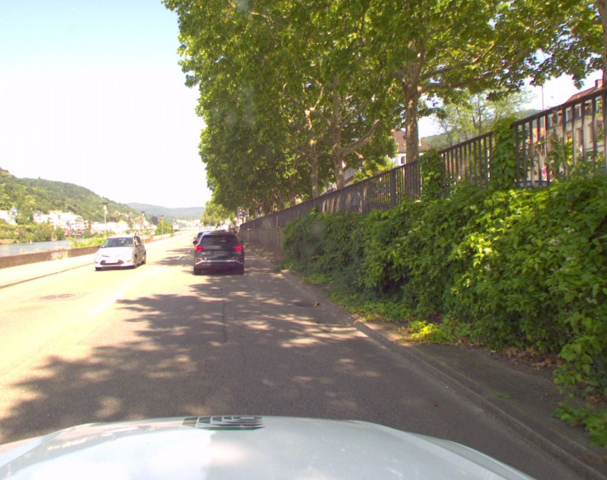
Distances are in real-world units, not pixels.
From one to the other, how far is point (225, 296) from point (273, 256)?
45.7ft

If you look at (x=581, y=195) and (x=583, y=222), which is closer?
(x=583, y=222)

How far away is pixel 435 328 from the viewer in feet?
21.1

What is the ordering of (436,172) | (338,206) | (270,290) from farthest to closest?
(338,206) > (270,290) > (436,172)

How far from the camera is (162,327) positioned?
7495mm

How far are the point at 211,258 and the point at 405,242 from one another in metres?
9.38

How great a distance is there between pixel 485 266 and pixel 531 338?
43.0 inches

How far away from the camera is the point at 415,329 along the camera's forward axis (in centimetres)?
694

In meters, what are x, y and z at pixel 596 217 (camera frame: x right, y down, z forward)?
(2.29, -0.18, 4.41)

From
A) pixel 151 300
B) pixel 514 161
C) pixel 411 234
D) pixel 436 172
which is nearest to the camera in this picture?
pixel 514 161

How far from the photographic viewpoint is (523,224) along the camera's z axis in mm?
5339

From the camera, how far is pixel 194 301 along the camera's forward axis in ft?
33.6

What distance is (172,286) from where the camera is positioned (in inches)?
514

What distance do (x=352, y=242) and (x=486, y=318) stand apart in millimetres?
5468

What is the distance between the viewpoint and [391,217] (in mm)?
8343

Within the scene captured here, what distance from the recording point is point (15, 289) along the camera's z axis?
44.2 ft

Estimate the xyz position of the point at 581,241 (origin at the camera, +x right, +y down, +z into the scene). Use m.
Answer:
(2.19, 0.01, 4.43)

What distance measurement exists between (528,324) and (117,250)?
59.8 feet

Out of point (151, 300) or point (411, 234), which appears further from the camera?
point (151, 300)

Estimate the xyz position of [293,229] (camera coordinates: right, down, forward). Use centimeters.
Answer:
(-49, -38, 1794)

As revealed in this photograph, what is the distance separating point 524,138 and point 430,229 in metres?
1.61

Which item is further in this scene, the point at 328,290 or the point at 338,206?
the point at 338,206

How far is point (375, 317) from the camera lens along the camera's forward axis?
781cm
